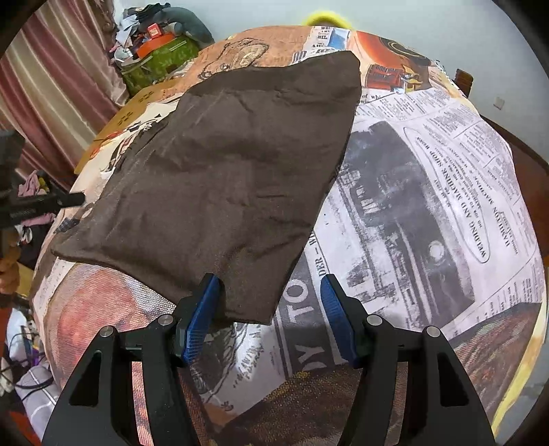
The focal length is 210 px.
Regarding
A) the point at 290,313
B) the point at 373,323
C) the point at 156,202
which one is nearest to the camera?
the point at 373,323

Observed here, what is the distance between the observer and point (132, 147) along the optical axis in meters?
0.223

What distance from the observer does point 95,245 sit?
13.0 cm

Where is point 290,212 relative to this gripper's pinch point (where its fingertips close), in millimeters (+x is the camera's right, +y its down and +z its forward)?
(13, -46, 11)

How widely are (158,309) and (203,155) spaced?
0.135 meters

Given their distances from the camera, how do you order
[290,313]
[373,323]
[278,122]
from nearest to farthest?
[373,323] → [290,313] → [278,122]

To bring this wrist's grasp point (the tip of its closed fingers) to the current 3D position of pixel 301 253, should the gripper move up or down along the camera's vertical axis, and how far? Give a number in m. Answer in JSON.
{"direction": "up", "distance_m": 0.020}

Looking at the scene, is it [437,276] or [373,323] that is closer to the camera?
[373,323]

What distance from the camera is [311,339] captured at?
0.330 feet

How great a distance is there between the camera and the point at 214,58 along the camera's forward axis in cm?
49.2

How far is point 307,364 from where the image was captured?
0.093 metres

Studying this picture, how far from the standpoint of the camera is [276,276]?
122 mm

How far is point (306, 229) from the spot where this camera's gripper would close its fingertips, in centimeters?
4.3

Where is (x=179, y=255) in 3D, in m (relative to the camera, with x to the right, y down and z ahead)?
(-0.058, 0.019, 0.128)

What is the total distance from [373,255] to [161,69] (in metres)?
1.643

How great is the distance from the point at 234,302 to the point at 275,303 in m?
0.024

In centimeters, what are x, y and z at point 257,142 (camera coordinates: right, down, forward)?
(-0.9, -7.2, 17.1)

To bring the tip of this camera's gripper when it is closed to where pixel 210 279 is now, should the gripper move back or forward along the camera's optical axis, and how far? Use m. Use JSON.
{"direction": "back", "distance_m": 0.026}

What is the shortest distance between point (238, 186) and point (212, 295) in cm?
8.5

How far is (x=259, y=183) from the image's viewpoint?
0.152m

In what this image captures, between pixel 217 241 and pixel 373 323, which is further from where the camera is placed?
pixel 217 241

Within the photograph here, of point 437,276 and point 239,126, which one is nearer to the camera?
point 437,276

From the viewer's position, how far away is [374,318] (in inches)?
2.80

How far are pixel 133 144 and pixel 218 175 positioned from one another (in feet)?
0.573

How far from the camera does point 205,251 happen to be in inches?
5.08

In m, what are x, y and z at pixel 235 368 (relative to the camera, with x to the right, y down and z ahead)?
(-0.017, 0.075, 0.092)

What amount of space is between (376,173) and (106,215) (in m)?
0.227
